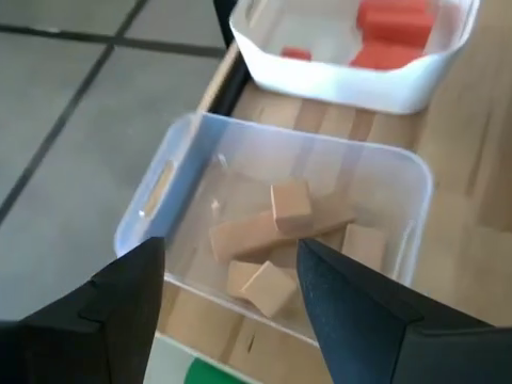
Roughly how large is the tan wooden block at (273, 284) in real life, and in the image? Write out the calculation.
Physical span: about 3.2 cm
Edges: (255, 304), (285, 272)
Span in pixels = sqrt((285 - 255)^2 + (304 - 272)^2) = 44 px
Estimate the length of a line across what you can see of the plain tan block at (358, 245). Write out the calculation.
Physical span: about 3.0 cm
Edges: (344, 242), (384, 251)
Span in pixels = sqrt((384 - 344)^2 + (251 - 242)^2) = 41 px
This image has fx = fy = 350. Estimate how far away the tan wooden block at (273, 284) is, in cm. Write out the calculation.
Distance = focal length * physical span / span in pixels = 350 * 3.2 / 44 = 25.5 cm
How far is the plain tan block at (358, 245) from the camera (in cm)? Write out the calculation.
Distance = focal length * physical span / span in pixels = 350 * 3.0 / 41 = 25.6 cm
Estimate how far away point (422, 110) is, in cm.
32.3
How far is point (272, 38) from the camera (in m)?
0.406
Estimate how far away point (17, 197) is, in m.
1.711
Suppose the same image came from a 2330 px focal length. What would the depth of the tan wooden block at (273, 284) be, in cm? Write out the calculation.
Distance = focal length * physical span / span in pixels = 2330 * 3.2 / 44 = 169.5 cm
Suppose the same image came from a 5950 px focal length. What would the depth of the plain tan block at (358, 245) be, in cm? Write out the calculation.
Distance = focal length * physical span / span in pixels = 5950 * 3.0 / 41 = 435.4 cm
